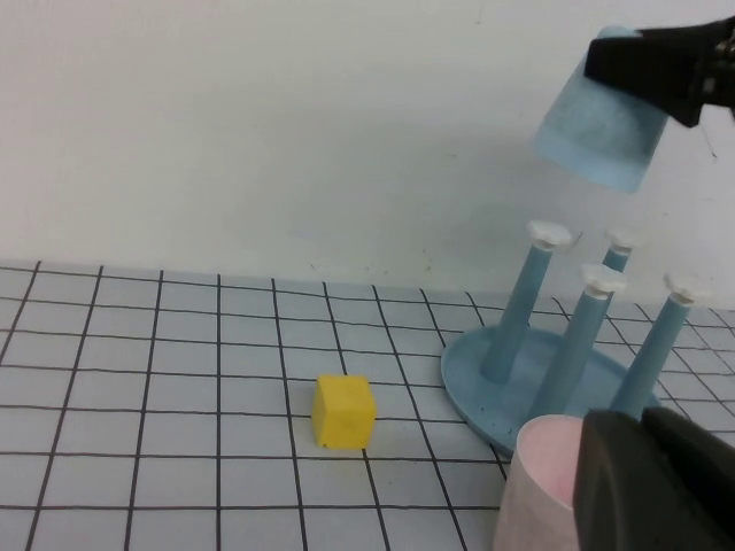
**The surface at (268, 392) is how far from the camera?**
about 47.0 centimeters

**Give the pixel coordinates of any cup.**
(597, 121)

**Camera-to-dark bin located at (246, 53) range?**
not in the image

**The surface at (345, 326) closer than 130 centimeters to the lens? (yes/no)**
yes

